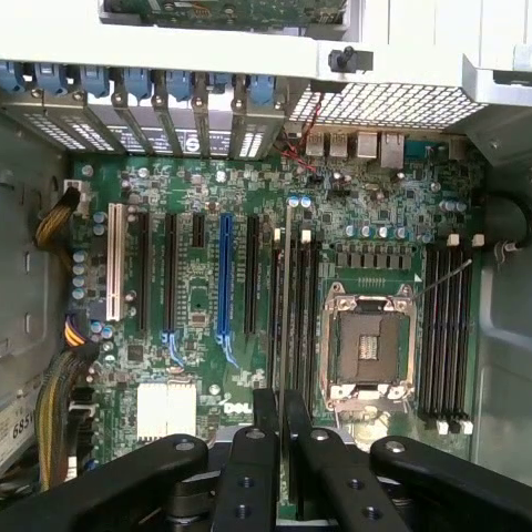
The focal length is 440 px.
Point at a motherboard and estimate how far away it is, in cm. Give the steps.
Location: (231, 277)
Edge pixels: (69, 304), (476, 298)
Size in pixels = √((476 - 69)² + (304 - 298)²) = 407 px
Real size ≈ 32.0 cm
Depth = focal length × real size / size in pixels = 440 × 32.0 / 407 = 34.6 cm
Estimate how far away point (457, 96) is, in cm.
23.9
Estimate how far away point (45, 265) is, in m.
0.30
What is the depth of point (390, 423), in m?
0.35
